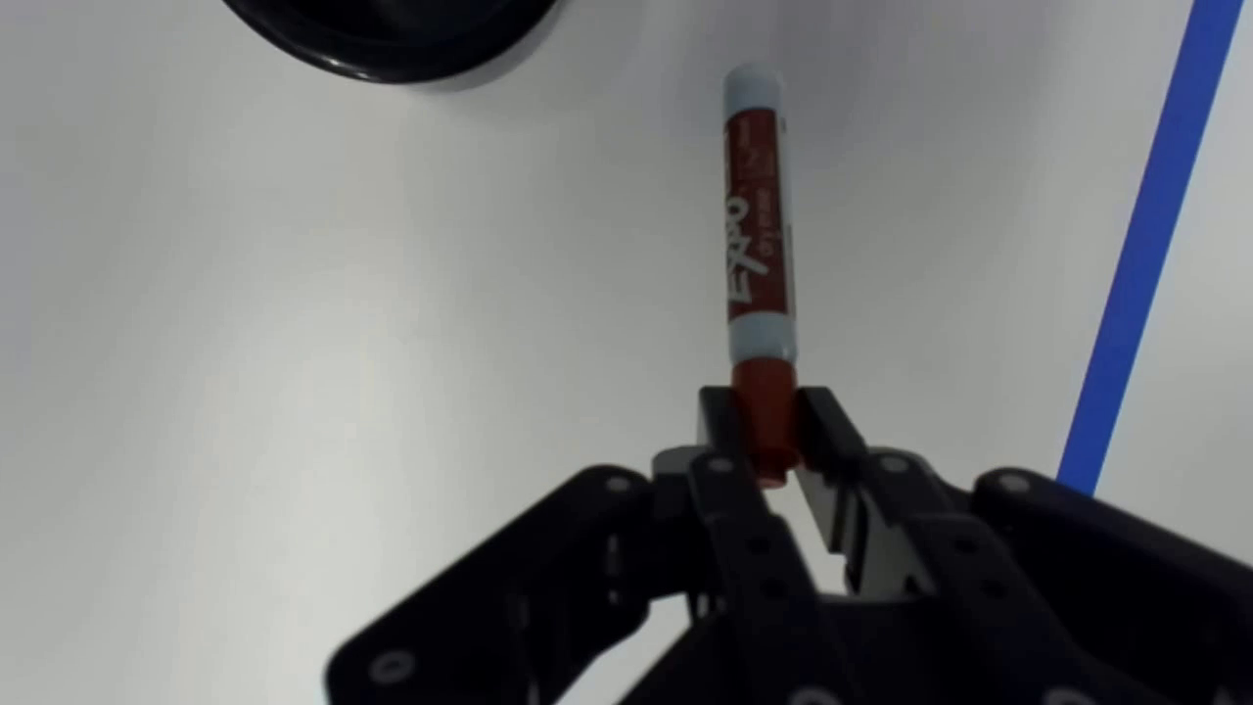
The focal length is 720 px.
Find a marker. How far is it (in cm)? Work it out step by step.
Position in the image: (759, 209)
Edges: (727, 277), (791, 274)
Apparent size = √((791 − 727)² + (277 − 274)²) = 64 px
Real size ≈ 1.6 cm
Depth = focal length × real size / apparent size = 720 × 1.6 / 64 = 18.0 cm
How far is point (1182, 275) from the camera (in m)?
0.337
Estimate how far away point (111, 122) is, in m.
0.257
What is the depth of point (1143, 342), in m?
0.343
